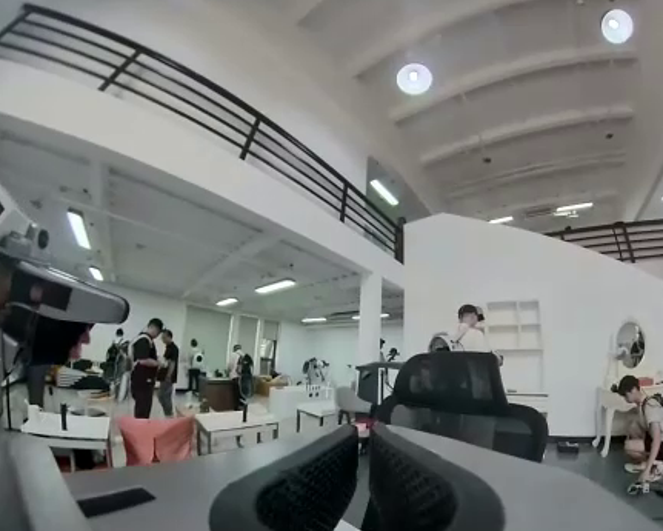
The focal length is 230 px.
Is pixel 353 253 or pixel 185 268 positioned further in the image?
pixel 185 268

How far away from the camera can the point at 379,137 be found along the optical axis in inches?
202.12

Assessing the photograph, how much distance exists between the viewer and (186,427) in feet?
5.477

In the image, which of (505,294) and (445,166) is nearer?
(505,294)

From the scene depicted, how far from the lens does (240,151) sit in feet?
9.194

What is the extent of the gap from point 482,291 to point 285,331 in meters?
6.064

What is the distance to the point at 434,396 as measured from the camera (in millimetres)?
586

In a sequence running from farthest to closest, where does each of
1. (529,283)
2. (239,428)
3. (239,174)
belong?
1. (529,283)
2. (239,174)
3. (239,428)

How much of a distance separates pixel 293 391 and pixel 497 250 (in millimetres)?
5775

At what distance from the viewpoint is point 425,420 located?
0.573 meters

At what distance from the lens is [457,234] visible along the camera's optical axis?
406.6cm

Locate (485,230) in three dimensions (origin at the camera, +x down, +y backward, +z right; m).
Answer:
(-0.735, -3.728, 2.739)

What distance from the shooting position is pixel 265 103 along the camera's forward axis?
10.951 ft

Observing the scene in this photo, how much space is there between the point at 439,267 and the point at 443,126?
4.182 meters

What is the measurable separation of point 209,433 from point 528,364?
4105mm

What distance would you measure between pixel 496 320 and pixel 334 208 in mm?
3141

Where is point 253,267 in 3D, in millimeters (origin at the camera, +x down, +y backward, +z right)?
(5, -4684, -1581)

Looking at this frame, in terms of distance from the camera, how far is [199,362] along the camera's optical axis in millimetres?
6358

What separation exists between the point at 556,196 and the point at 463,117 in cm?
459.9

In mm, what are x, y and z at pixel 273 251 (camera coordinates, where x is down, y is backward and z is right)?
(-250, -4045, -1004)

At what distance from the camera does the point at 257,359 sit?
698.3cm

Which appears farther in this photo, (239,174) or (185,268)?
(185,268)

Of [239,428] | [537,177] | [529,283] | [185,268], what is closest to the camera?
[239,428]
